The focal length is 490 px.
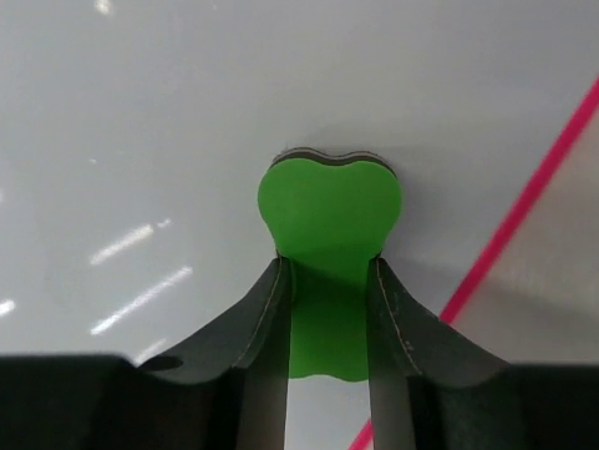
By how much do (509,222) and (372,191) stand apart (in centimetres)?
6.4

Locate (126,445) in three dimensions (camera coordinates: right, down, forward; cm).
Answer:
(-1.4, 1.8, 4.1)

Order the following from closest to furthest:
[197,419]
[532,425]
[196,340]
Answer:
[532,425], [197,419], [196,340]

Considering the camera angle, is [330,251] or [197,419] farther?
[330,251]

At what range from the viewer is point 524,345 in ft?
0.533

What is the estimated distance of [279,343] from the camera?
0.354 ft

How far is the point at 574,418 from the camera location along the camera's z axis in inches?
1.20

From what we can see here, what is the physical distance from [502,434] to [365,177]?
0.107 meters

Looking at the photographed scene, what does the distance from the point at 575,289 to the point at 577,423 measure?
14.5cm

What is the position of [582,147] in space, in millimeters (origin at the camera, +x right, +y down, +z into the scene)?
(98, -27, 161)

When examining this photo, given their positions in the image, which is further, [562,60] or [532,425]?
[562,60]

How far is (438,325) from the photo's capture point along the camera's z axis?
0.304 ft

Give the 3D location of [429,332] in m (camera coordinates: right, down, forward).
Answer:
(0.024, 0.020, 0.089)

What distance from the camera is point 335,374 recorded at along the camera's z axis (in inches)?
6.38

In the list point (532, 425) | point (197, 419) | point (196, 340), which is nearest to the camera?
point (532, 425)

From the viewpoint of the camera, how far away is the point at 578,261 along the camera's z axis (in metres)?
0.156

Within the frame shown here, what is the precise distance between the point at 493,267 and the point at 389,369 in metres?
0.116

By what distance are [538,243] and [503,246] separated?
1.2 centimetres

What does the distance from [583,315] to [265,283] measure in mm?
106

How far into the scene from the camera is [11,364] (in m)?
0.036

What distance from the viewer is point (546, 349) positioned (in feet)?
0.517

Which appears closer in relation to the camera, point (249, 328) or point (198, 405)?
point (198, 405)

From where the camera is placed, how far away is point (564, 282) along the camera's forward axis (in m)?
0.157
